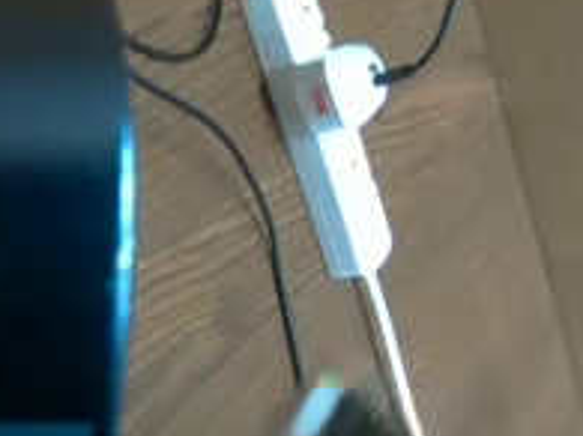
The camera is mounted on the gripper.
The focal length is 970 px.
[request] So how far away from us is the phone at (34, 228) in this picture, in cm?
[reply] 5.0 cm
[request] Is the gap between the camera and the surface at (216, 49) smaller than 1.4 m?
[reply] yes
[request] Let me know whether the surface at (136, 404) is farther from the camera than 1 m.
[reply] no
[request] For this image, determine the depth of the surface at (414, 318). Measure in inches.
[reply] 31.1 in
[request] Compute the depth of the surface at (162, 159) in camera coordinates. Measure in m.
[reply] 0.553 m
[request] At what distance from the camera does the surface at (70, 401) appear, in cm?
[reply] 5.4 cm
